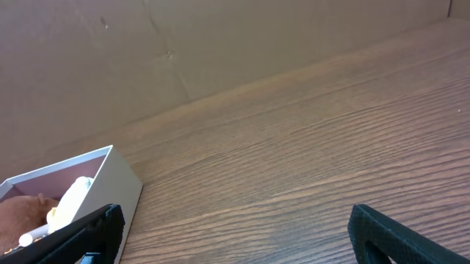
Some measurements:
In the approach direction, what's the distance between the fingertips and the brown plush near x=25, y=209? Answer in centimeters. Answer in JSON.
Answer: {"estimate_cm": 18.0}
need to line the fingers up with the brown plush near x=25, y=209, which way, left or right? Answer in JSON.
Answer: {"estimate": "left"}
